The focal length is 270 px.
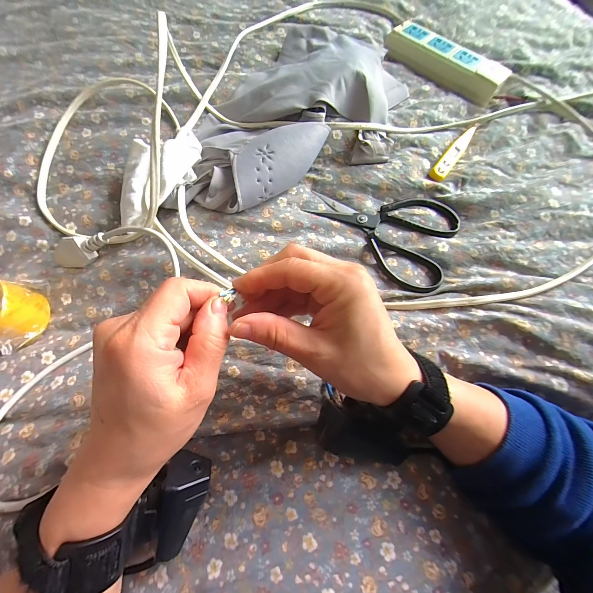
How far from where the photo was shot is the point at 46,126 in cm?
33.5

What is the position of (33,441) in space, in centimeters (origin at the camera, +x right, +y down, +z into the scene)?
(-22.4, 12.3, 23.1)

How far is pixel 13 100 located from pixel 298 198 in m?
0.406

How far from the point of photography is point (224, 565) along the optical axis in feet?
0.684

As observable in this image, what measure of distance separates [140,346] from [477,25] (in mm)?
655

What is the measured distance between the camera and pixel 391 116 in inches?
14.13

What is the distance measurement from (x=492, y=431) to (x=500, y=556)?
14.3 cm

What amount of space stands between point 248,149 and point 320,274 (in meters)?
0.223

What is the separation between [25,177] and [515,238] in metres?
0.568

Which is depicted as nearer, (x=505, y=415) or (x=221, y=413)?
(x=505, y=415)

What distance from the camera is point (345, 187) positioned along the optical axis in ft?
1.094

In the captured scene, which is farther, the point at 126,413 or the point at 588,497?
the point at 588,497

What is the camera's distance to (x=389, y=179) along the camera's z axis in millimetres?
331

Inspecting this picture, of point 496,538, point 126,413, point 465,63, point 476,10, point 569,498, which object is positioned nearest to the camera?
point 126,413

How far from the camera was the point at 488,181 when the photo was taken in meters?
0.328

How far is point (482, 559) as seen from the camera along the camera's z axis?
226 millimetres

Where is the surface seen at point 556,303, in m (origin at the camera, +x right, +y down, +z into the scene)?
(0.249, 0.006, 0.260)

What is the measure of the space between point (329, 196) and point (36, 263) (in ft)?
1.137

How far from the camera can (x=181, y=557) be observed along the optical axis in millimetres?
213

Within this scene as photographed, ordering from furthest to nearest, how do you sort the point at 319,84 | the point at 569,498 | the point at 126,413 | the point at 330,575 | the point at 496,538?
the point at 319,84
the point at 496,538
the point at 330,575
the point at 569,498
the point at 126,413

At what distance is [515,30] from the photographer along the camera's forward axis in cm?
42.3

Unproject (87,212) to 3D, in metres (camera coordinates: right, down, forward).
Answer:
(-0.248, -0.099, 0.322)

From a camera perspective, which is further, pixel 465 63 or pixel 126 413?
pixel 465 63
